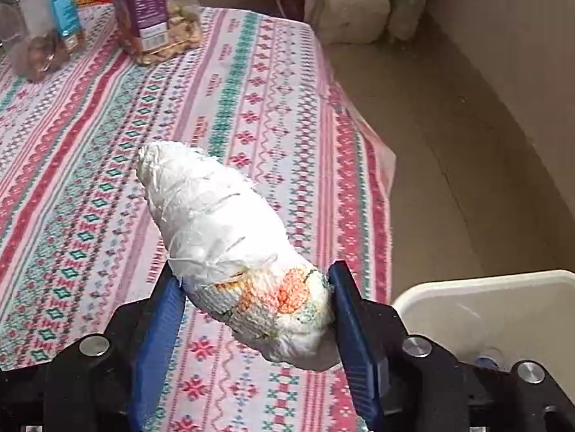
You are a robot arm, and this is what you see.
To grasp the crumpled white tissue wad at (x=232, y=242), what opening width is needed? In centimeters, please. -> ~3.5 cm
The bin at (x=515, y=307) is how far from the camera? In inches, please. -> ~11.7 in
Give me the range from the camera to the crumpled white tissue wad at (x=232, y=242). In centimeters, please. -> ~10.4 cm
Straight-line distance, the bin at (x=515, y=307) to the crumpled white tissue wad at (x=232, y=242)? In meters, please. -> ~0.329 m
